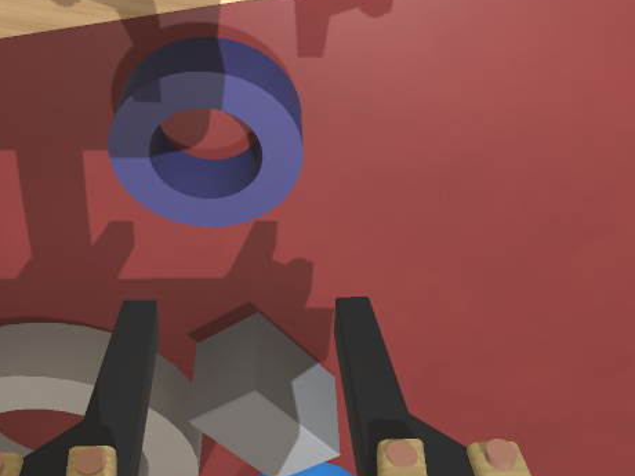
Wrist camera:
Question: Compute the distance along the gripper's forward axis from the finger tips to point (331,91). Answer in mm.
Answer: Along the gripper's pointing direction, point (331,91) lies ahead of the fingertips by 80 millimetres.

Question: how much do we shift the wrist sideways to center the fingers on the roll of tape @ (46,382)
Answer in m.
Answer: Taken left-right from the claw, the roll of tape @ (46,382) is located 0.073 metres to the left.

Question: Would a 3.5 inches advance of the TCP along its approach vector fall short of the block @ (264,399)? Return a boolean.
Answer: false

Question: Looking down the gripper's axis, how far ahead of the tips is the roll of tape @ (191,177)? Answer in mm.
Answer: Depth-wise, along the approach, the roll of tape @ (191,177) lies in front of the fingers by 76 millimetres.

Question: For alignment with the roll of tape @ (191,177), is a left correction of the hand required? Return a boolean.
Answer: true

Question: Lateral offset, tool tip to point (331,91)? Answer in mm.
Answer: Measured left/right from the fingertips, point (331,91) sits 26 millimetres to the right.

